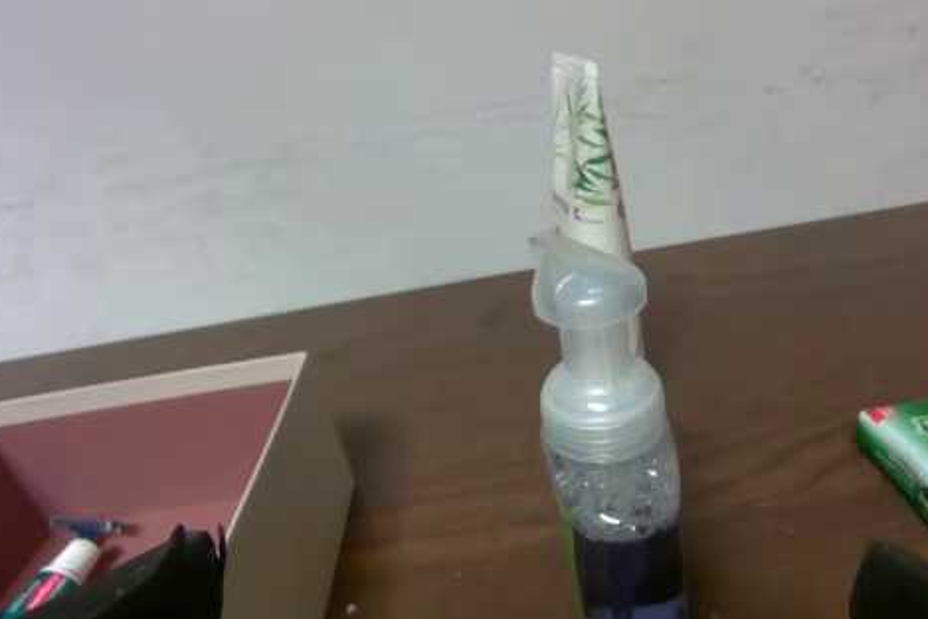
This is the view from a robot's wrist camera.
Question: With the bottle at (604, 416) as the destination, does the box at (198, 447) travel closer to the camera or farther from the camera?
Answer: closer

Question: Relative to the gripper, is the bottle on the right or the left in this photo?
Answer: right

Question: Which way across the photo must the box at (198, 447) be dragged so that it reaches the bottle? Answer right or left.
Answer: right

